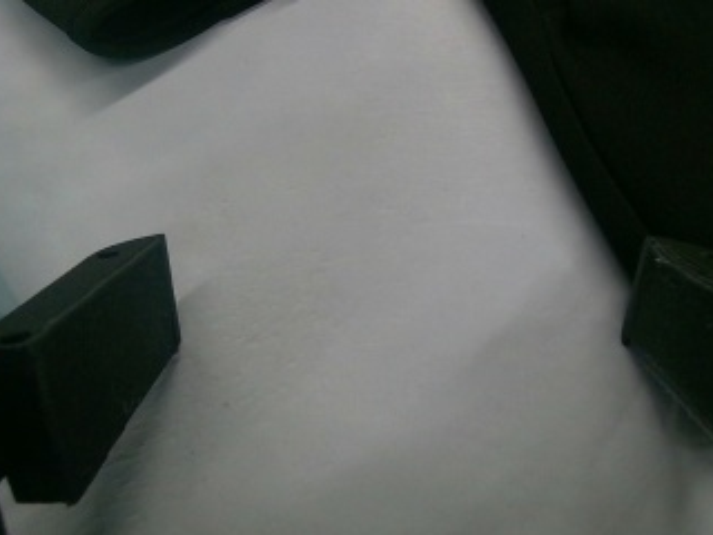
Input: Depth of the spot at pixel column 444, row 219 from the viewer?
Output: 4.2 inches
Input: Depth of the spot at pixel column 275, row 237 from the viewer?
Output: 4.2 inches
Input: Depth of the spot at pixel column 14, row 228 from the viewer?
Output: 4.3 inches
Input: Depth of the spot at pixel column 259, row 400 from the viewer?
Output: 3.6 inches
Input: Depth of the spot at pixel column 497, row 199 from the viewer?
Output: 4.3 inches
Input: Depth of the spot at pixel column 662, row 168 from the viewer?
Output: 3.9 inches
